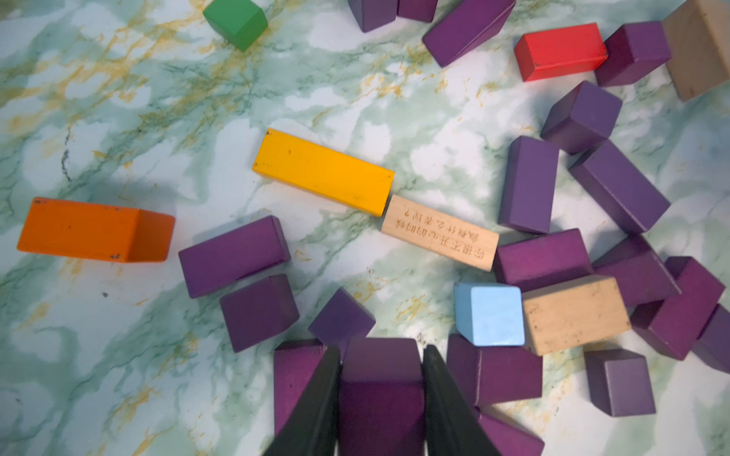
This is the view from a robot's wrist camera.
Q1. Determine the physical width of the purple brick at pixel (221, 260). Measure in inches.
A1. about 1.1 in

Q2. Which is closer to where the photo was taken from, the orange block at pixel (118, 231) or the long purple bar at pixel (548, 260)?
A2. the orange block

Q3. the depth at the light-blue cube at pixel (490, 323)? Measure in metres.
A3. about 0.145 m

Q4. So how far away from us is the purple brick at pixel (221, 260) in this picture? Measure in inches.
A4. about 6.2 in

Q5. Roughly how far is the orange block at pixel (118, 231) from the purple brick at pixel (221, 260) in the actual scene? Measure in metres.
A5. about 0.054 m

